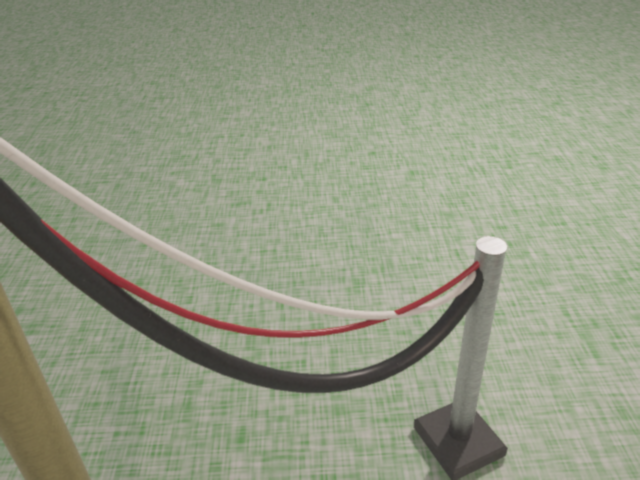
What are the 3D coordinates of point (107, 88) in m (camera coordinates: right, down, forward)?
(-0.449, -0.320, 1.229)

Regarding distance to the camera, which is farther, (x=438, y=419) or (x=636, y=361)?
(x=636, y=361)

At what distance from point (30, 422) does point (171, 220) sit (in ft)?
1.778

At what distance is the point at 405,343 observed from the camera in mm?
597

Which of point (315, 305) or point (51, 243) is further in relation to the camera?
point (315, 305)

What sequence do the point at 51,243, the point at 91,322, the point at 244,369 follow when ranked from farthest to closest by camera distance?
the point at 91,322, the point at 244,369, the point at 51,243

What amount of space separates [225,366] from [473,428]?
0.265 metres

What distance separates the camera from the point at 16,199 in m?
0.230

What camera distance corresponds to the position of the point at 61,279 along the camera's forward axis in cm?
70.4

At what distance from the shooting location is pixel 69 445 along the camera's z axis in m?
0.305

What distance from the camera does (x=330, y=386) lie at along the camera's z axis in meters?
0.374

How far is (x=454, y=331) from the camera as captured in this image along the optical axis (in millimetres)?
609

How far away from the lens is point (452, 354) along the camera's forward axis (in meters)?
0.583

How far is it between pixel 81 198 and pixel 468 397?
33.1 centimetres

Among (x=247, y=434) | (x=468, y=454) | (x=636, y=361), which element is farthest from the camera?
(x=636, y=361)

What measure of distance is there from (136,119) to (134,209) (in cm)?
32.8

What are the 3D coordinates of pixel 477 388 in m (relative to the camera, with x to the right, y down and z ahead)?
(0.121, 0.114, 0.447)

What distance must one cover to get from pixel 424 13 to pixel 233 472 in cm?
145.3

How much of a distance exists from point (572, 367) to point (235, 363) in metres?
0.379

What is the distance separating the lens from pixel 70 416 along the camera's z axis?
53.7 cm

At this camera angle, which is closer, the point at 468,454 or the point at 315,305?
the point at 315,305

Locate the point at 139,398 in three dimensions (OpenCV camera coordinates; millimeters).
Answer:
(-171, 150, 551)

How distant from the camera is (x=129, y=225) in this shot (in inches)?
10.19
